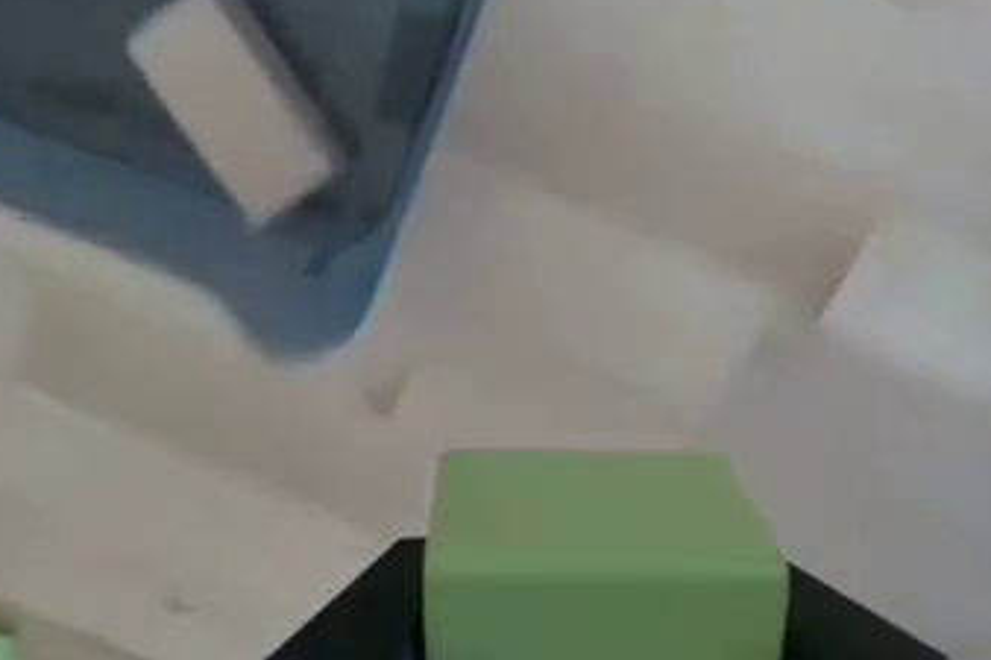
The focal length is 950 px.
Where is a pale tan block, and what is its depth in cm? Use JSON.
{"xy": [206, 54], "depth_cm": 26.4}
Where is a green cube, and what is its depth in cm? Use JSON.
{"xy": [602, 558], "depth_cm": 8.2}
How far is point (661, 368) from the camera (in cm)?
32.2
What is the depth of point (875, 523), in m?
0.335
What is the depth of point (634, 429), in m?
0.332
